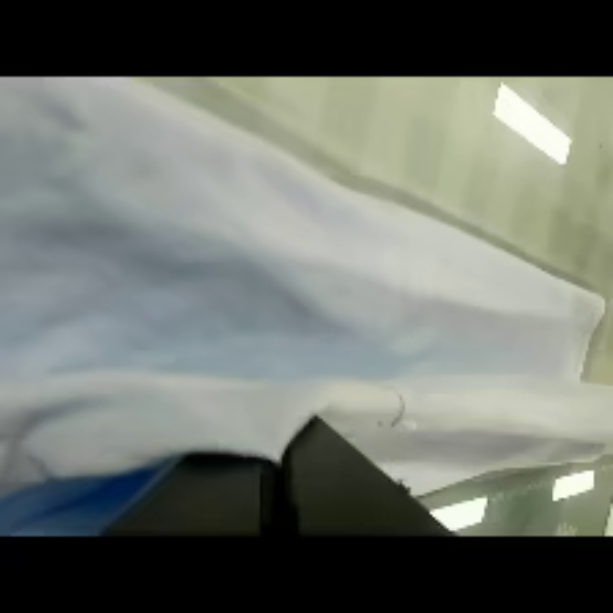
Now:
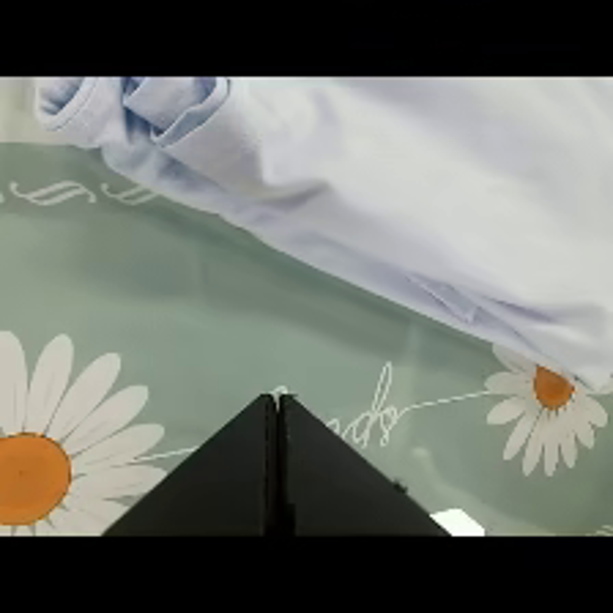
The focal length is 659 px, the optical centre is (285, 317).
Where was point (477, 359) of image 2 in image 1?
out of view
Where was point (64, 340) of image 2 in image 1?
out of view
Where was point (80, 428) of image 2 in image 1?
out of view
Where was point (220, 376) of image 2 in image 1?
out of view
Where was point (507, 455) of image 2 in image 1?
out of view
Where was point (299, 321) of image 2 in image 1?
out of view
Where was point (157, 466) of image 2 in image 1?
out of view
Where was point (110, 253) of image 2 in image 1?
out of view
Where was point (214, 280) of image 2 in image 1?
out of view
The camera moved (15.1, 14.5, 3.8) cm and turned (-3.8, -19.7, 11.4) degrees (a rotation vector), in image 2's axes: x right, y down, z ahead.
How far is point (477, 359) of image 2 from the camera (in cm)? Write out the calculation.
In image 1: out of view, so can't triangulate
Estimated depth ≈ 37.9 cm
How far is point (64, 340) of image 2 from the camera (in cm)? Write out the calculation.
In image 1: out of view, so can't triangulate
Estimated depth ≈ 26.6 cm
